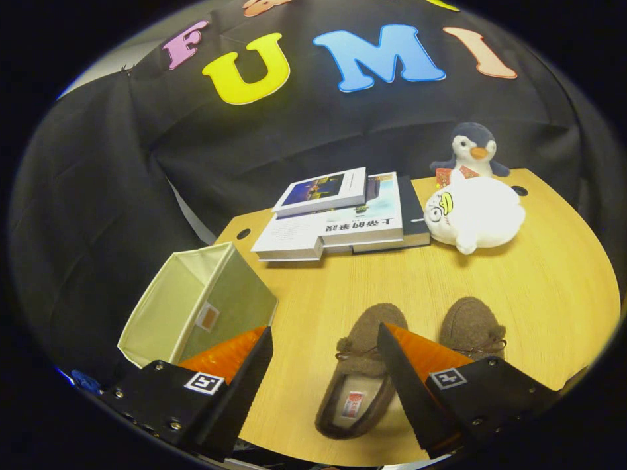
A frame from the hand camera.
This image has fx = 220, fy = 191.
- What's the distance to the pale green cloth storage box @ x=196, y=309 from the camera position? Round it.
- 9 inches
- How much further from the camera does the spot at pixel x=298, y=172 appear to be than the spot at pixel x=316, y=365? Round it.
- 20 inches
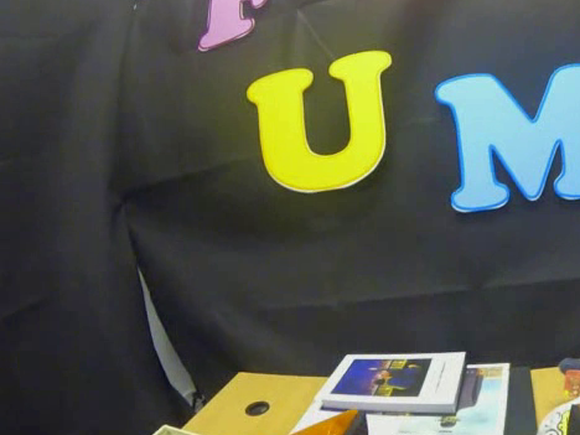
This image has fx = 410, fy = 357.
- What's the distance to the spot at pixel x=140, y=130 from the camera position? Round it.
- 45 inches
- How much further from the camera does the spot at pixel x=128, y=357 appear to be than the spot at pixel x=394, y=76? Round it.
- 11 inches
